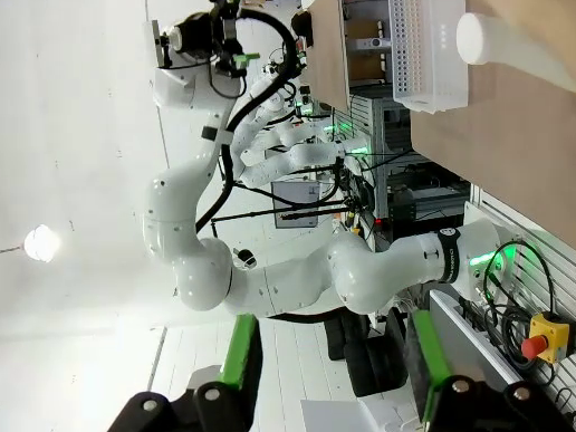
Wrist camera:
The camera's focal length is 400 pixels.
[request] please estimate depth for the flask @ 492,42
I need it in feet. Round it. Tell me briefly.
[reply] It's roughly 1 foot from the lens.
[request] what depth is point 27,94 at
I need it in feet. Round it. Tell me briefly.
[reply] I'd say 12 feet.
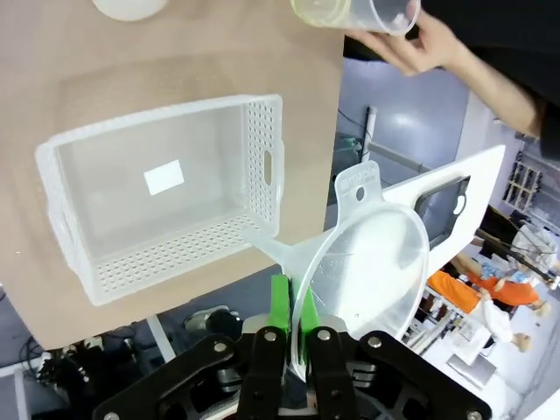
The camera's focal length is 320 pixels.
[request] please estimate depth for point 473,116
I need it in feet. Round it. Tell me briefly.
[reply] It's roughly 8 feet from the lens.
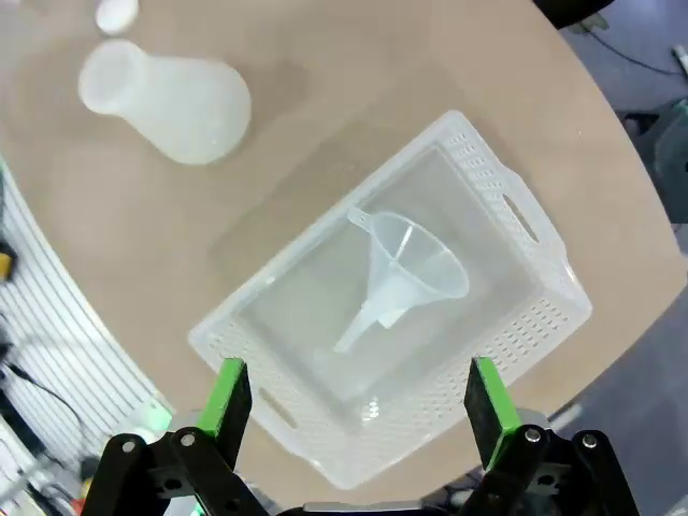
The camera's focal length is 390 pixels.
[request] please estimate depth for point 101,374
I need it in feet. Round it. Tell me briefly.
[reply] It's roughly 2 feet from the lens.
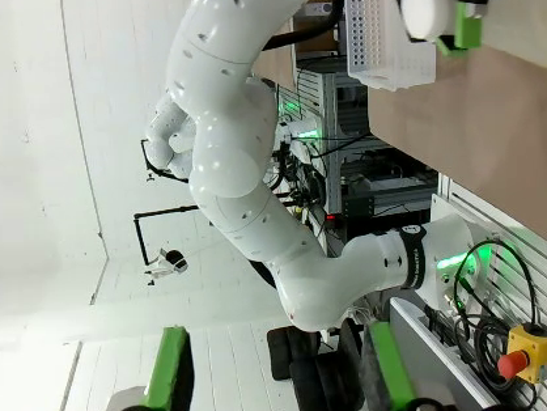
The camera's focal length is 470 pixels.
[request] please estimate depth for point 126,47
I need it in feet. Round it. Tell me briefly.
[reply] It's roughly 12 feet from the lens.
